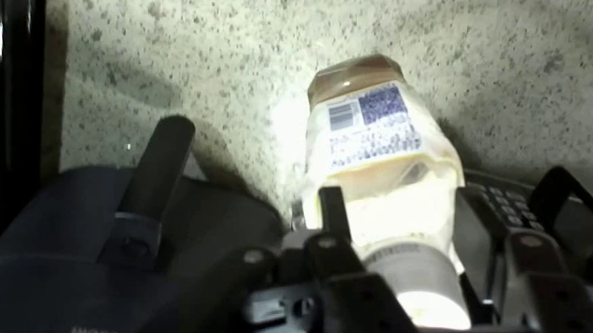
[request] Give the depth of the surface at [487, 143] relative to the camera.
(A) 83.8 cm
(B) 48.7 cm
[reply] B
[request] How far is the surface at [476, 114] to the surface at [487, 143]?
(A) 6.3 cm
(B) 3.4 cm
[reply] B
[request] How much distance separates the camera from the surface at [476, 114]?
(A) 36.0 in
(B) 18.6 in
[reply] B
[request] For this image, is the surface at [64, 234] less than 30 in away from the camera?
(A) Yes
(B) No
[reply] A
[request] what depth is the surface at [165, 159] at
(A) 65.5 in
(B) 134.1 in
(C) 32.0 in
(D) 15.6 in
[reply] D
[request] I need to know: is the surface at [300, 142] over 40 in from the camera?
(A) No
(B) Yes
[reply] A
